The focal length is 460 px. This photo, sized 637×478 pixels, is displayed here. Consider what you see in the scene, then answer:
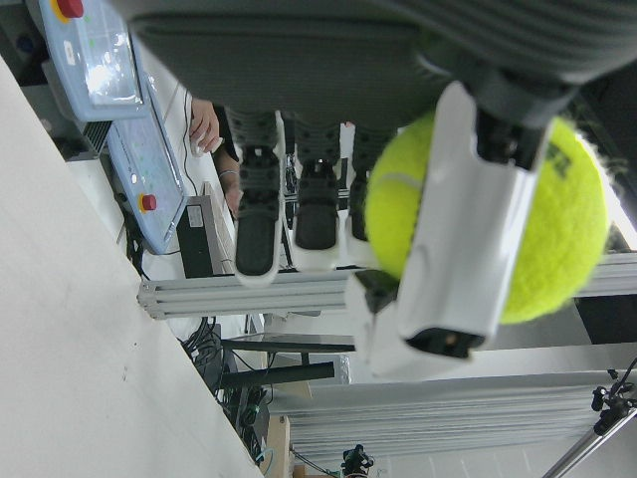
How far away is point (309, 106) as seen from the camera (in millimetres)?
100

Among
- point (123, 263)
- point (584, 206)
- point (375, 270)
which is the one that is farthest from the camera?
point (123, 263)

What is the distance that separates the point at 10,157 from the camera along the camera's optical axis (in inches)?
16.54

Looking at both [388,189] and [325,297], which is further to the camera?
[325,297]

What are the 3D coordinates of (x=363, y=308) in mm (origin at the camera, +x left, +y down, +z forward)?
(-11, 17, 112)

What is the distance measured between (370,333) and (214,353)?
0.994 meters

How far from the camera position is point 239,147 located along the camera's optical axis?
7.14 inches

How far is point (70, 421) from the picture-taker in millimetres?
494

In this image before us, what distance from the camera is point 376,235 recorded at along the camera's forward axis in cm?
11.4

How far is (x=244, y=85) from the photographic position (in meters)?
0.094

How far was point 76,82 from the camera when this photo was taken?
1.814 feet

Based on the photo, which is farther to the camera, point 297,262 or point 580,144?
point 297,262

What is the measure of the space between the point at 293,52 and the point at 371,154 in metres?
0.093

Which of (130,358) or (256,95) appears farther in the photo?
(130,358)

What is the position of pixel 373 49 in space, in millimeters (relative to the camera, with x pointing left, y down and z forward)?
(-10, -34, 83)

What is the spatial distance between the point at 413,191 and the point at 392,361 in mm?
38

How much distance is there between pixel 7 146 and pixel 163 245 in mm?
445

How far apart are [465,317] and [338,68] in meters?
0.053

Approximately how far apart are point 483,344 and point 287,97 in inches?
2.51

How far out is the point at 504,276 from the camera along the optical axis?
0.083m

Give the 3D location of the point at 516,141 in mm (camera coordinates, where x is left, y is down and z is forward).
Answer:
(-33, -16, 77)

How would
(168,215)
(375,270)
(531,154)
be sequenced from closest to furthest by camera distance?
(531,154) < (375,270) < (168,215)

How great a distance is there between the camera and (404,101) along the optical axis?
0.099 meters
